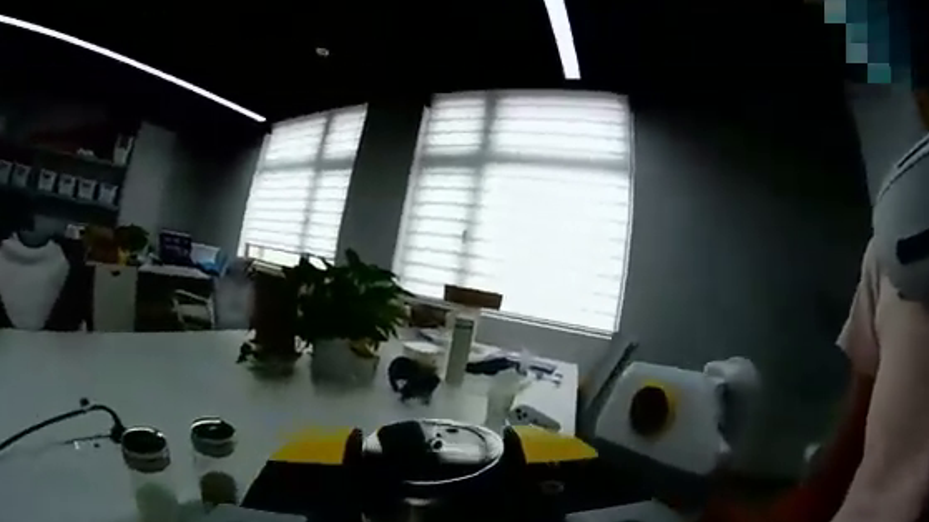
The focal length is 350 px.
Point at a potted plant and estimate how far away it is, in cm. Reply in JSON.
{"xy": [349, 303], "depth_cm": 91.9}
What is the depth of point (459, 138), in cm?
265.1
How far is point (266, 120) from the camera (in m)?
3.536
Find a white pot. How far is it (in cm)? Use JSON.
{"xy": [334, 363], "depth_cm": 90.6}
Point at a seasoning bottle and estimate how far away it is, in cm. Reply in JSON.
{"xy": [213, 438], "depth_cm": 28.8}
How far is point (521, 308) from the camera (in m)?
2.335
